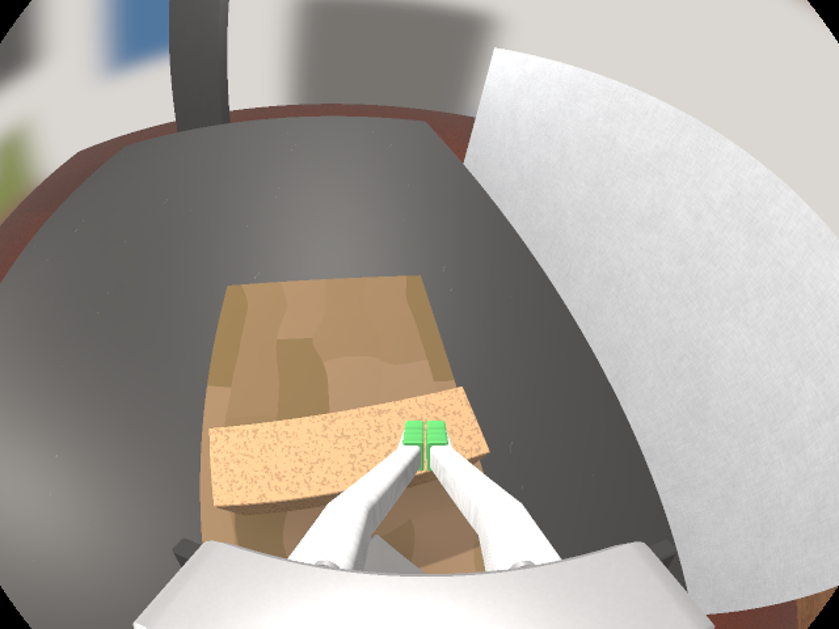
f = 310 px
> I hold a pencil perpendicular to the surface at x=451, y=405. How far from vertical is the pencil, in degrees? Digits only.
0
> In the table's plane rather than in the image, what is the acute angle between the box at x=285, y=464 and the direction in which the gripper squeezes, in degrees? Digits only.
18
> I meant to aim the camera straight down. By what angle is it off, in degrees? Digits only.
42
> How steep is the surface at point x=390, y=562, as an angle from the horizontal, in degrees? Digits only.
0
